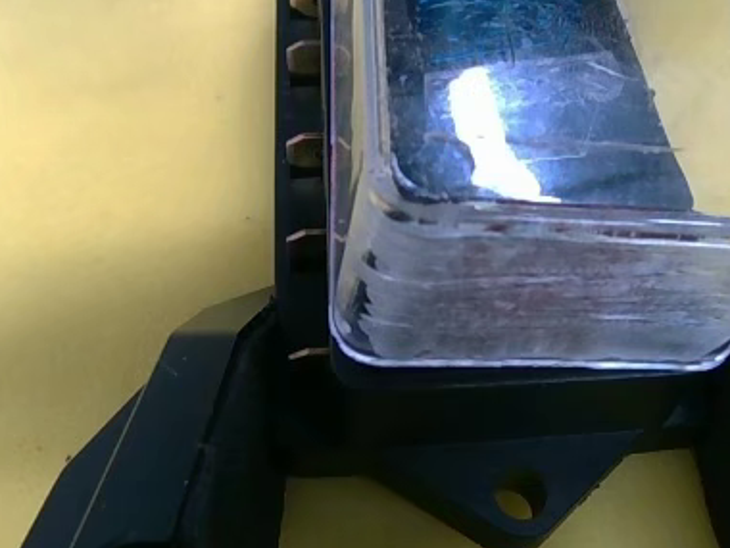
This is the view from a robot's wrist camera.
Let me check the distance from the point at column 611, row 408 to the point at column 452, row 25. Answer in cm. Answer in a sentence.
It comes to 4.9 cm.

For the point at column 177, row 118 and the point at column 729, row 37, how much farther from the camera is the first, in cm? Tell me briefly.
About 5.2 cm further away.

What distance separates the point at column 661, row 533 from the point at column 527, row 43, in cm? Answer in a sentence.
They're about 6.1 cm apart.

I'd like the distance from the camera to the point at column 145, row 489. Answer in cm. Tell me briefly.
Roughly 6.3 cm.

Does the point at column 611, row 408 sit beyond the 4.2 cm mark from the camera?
yes

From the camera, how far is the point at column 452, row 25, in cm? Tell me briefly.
Roughly 9.3 cm.

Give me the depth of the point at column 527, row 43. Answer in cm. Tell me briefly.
9.1 cm.

